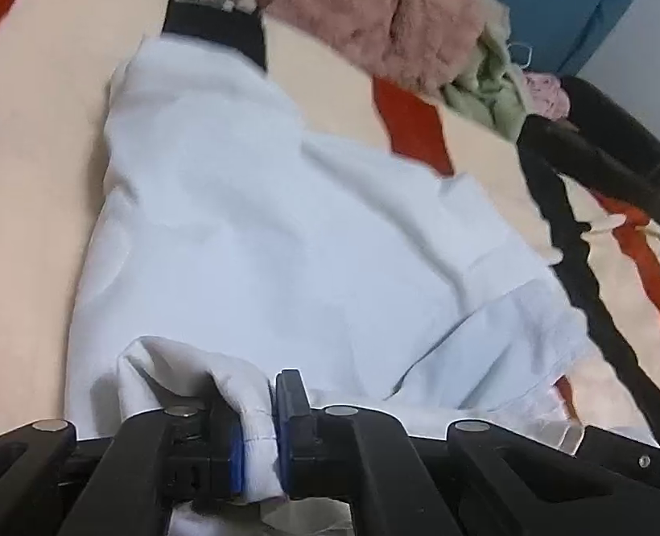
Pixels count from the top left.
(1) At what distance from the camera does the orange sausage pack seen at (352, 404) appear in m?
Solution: I can't answer that: there isn't an orange sausage pack in the photo.
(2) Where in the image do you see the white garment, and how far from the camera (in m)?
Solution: (272, 234), 0.237 m
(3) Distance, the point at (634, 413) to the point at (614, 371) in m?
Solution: My estimate is 0.048 m.
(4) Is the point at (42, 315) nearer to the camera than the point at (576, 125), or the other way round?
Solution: Looks like the point at (42, 315).
